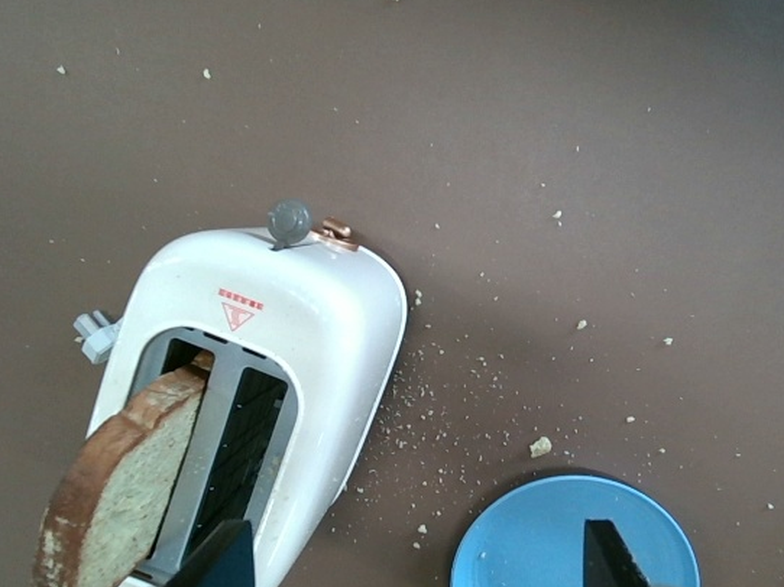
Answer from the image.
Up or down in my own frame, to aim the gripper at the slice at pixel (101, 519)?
Down.
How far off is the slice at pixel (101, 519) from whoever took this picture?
About 24.3cm.
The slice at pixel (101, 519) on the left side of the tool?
Yes.
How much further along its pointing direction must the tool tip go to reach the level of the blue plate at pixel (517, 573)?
About 29.0cm.
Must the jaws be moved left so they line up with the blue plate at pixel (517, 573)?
No.
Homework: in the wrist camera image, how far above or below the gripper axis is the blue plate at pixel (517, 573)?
Down 17.6cm.
